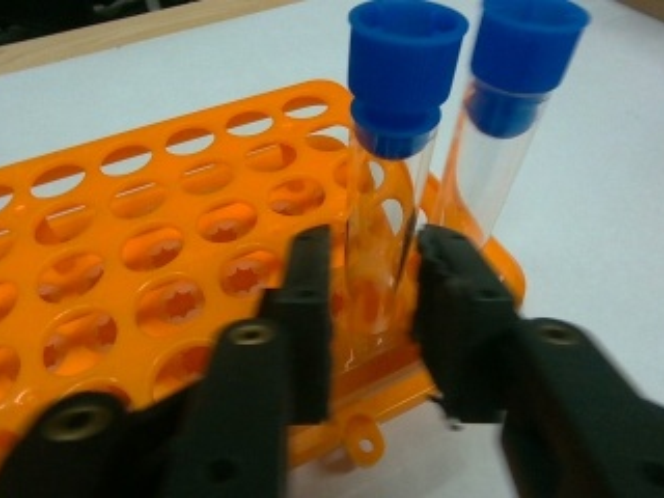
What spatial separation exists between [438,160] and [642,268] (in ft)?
0.324

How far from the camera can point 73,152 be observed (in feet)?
0.522

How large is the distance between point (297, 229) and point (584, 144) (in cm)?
17.6

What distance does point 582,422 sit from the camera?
5.3 centimetres

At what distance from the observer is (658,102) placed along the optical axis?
25.1 centimetres

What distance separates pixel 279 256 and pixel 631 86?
0.253m

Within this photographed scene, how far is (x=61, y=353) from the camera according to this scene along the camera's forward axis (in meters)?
0.113

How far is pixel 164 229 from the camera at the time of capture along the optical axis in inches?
5.34

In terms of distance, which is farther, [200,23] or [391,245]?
[200,23]

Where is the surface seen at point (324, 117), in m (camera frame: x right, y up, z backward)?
(-0.003, 0.050, -0.170)

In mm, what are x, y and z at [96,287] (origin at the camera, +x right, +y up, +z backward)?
(-64, -10, -122)

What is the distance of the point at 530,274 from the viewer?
7.01 inches

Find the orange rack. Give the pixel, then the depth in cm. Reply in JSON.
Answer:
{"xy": [102, 258], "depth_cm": 12.8}

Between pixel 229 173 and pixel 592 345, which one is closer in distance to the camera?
pixel 592 345

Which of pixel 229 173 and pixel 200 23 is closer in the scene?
pixel 229 173

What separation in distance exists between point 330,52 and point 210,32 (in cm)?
9.2

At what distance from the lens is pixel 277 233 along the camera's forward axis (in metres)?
0.133

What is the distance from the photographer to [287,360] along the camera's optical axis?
6.7 centimetres
